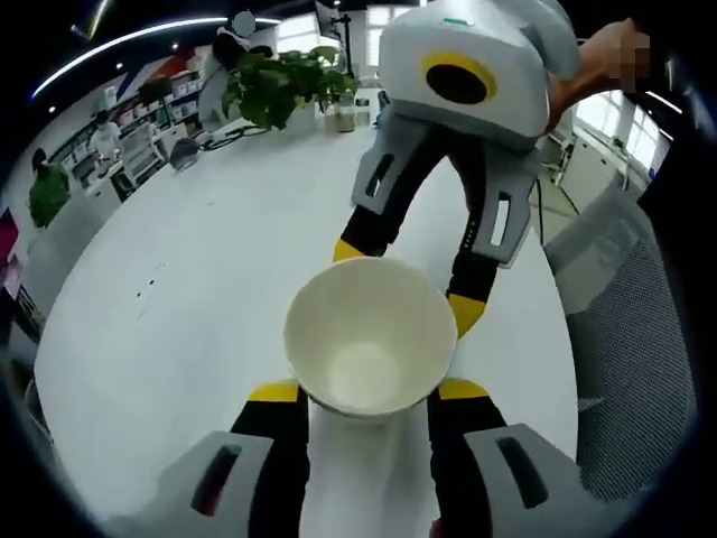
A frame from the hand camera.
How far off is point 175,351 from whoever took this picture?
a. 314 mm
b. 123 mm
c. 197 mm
c
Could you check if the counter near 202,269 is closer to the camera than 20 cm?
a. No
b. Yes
a
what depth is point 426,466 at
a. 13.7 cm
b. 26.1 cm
a
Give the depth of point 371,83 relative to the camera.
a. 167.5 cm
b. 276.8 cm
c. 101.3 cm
b
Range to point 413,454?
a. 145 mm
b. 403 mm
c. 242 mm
a
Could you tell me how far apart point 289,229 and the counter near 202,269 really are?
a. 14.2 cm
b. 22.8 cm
a
